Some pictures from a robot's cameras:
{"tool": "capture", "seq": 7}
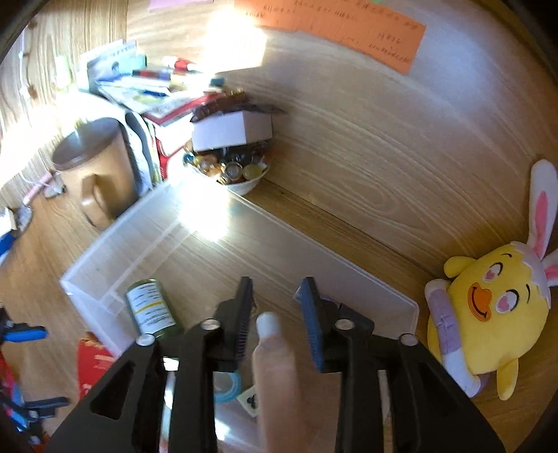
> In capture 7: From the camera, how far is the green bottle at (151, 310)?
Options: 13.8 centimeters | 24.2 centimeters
13.8 centimeters
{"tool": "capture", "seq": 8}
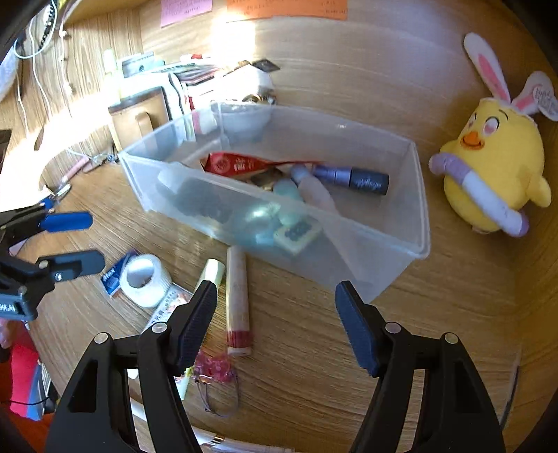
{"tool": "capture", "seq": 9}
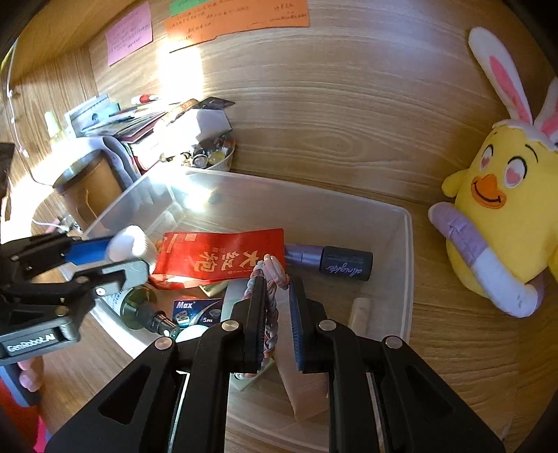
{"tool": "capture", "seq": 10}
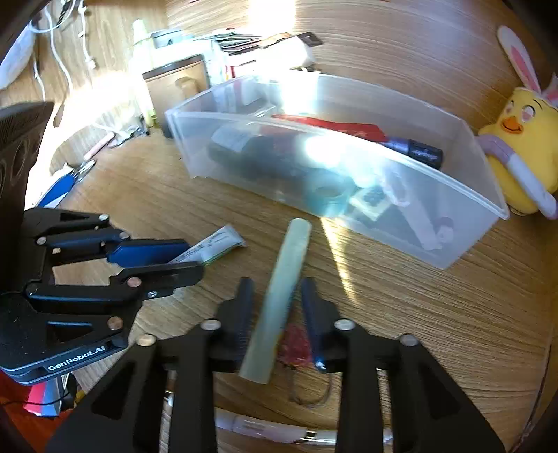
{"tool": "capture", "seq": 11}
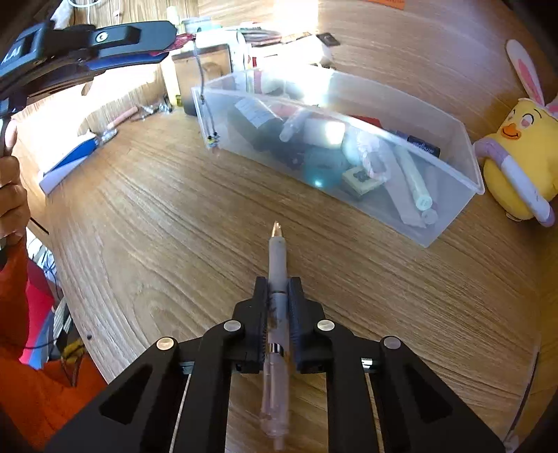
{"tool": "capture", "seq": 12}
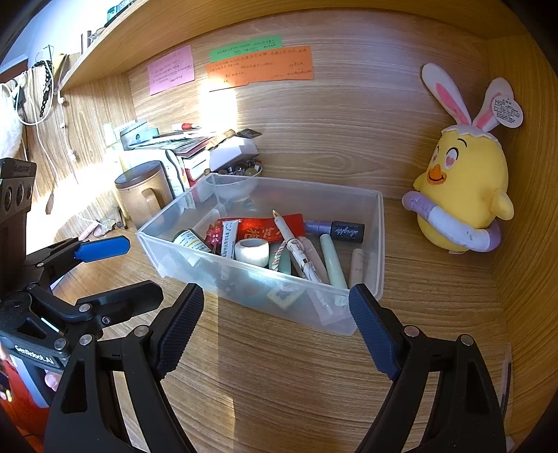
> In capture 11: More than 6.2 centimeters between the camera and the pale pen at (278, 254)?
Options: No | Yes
Yes
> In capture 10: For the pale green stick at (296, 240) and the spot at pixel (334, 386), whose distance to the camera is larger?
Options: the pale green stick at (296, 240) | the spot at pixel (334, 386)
the pale green stick at (296, 240)
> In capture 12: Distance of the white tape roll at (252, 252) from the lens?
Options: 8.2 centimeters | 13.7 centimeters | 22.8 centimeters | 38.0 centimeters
22.8 centimeters
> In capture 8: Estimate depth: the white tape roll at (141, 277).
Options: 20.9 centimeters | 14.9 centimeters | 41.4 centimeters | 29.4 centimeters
14.9 centimeters
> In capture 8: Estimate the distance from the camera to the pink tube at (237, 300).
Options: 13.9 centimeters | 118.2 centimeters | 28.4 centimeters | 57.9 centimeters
13.9 centimeters
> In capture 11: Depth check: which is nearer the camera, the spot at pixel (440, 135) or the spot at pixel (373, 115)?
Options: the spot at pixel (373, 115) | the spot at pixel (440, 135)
the spot at pixel (440, 135)
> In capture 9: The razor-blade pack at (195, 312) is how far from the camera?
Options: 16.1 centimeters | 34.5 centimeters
16.1 centimeters
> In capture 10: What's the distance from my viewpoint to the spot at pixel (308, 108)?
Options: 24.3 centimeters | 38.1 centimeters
24.3 centimeters
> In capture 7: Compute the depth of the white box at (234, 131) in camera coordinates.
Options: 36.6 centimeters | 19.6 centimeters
19.6 centimeters
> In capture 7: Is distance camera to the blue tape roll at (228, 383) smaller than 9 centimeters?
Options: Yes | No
No
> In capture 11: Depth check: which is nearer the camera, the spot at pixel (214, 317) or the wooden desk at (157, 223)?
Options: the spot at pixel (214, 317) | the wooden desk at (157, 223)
the spot at pixel (214, 317)
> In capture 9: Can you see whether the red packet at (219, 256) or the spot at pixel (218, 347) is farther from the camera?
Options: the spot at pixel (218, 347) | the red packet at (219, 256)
the red packet at (219, 256)
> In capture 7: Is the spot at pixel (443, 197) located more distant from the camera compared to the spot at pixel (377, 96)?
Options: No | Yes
Yes
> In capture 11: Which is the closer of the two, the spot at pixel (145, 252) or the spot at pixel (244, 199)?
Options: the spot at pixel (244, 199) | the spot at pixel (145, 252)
the spot at pixel (145, 252)
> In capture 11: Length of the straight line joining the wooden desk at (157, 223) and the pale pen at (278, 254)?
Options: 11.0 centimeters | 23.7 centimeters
11.0 centimeters
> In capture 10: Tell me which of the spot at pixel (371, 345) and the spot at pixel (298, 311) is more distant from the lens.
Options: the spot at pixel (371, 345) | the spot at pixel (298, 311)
the spot at pixel (298, 311)
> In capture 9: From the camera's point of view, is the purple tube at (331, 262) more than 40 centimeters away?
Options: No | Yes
No
